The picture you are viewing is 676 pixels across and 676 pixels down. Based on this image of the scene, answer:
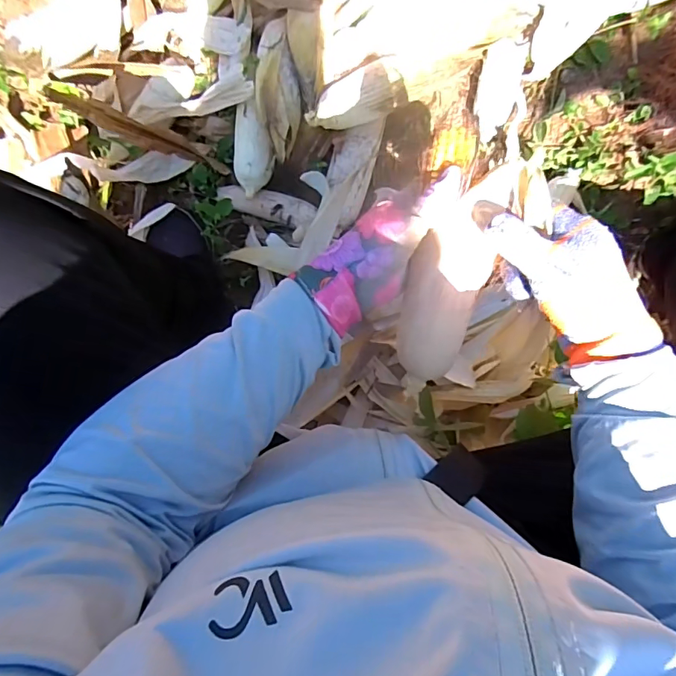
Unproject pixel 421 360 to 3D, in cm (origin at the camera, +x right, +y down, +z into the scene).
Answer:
(7.3, 1.9, 39.9)

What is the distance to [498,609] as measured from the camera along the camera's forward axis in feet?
0.406

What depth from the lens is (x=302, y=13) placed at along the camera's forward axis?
60.9 centimetres

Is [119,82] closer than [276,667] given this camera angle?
No

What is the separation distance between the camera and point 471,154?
2.243ft

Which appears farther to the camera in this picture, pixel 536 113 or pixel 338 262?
pixel 536 113

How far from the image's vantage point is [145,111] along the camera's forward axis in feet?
2.187

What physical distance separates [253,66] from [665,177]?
1.963 ft

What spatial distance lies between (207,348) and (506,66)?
22.94 inches

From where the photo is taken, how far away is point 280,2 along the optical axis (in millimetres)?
600

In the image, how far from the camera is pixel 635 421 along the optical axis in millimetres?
279

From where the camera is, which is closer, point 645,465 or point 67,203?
point 645,465

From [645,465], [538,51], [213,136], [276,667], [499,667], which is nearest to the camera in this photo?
[499,667]

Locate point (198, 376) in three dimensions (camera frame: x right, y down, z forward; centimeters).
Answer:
(-9.4, 2.6, 30.9)

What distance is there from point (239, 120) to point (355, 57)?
190mm

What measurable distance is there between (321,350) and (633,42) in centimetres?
64.9

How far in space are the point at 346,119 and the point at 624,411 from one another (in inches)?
19.97

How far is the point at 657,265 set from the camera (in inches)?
23.63

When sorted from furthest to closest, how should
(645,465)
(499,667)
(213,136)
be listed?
(213,136)
(645,465)
(499,667)

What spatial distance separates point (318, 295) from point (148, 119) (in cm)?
51.4

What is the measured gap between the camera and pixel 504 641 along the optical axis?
0.382ft

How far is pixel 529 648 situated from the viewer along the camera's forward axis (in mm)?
115

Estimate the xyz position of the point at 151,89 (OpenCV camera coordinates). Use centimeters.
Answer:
(-27.5, -36.6, 66.9)
